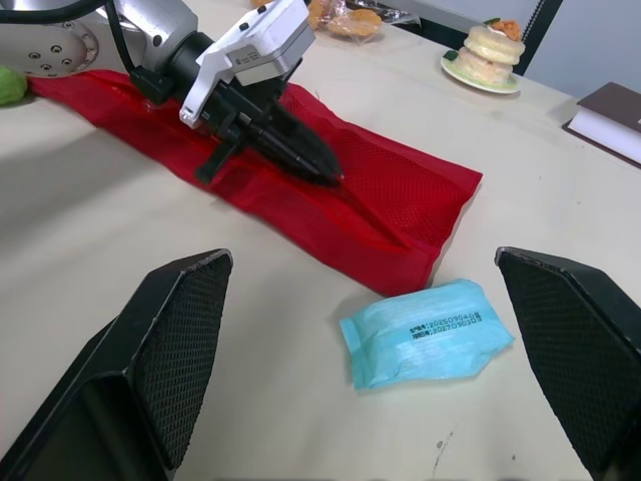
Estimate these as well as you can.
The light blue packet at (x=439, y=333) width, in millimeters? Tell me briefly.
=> The light blue packet at (x=439, y=333) is roughly 47 millimeters across.
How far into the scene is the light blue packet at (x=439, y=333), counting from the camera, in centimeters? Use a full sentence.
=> Relative to the camera, the light blue packet at (x=439, y=333) sits at a depth of 21.1 centimeters.
